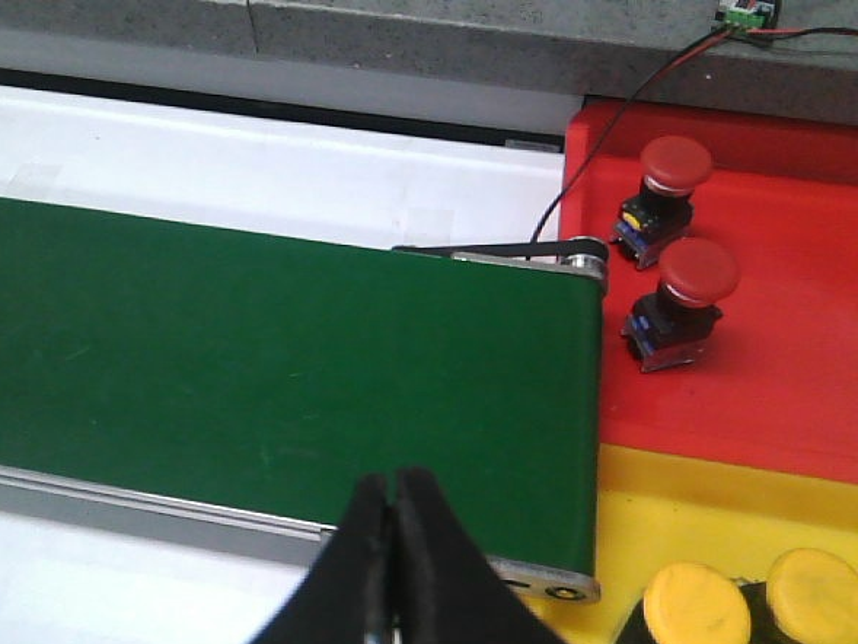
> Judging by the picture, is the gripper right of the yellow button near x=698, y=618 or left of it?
Left.
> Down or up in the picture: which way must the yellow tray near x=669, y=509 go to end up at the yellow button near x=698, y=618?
Down.
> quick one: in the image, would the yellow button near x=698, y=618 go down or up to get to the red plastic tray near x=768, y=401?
Up.
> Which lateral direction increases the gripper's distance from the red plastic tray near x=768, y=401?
Left.
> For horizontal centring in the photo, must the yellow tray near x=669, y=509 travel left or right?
Left.
